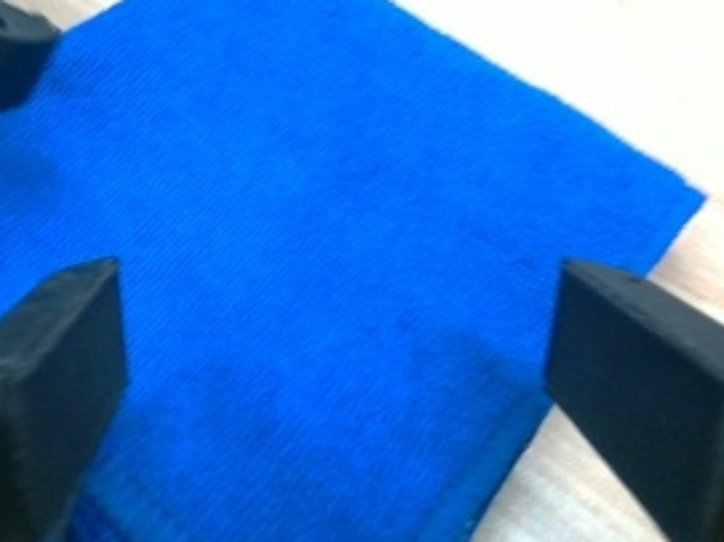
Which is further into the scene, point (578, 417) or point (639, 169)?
point (639, 169)
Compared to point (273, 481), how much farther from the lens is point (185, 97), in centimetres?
3.8 centimetres
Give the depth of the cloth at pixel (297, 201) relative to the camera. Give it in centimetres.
13.4 centimetres
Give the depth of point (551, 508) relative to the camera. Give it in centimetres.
12.4 centimetres
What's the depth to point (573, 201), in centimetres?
13.6 centimetres
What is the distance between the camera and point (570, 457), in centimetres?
13.0 centimetres
